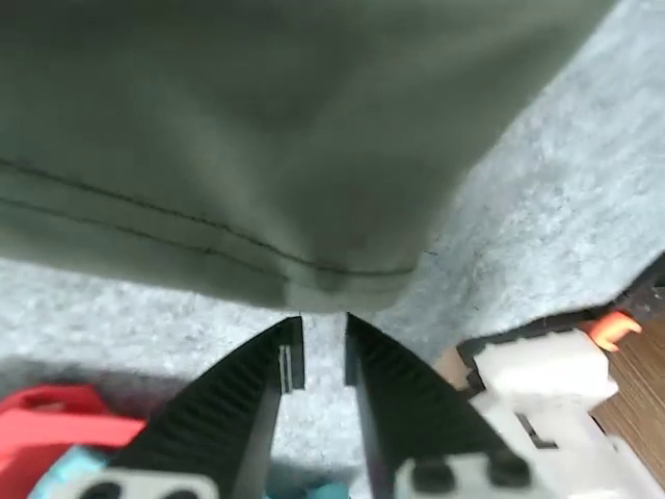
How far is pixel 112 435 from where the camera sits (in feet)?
0.499

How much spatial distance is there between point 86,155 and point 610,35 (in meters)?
0.135

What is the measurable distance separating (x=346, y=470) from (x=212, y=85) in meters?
0.203

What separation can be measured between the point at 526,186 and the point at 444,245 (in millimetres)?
31

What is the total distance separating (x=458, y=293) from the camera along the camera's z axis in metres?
0.172

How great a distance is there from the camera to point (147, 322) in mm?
143

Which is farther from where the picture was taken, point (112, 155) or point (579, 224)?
point (579, 224)

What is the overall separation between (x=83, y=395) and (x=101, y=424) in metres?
0.011

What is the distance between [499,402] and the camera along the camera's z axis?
7.99 inches

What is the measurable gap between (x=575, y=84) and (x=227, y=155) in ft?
0.318

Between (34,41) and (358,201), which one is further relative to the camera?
(358,201)

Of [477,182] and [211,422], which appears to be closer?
[211,422]

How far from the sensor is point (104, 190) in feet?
0.370

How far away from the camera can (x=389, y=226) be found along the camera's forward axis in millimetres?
138

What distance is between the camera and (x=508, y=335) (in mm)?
196

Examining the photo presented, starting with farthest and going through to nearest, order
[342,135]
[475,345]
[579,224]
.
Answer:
[475,345], [579,224], [342,135]

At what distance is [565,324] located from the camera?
0.202 metres

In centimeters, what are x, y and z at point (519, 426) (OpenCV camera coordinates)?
(7.9, 7.4, 19.9)

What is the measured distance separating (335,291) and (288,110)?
0.057 m

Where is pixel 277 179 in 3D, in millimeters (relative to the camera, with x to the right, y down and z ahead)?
(-14, -19, 124)

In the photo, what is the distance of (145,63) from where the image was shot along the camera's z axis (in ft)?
0.320

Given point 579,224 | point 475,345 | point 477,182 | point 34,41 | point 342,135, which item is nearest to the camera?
point 34,41

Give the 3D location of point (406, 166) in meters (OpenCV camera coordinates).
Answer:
(0.021, -0.023, 0.130)
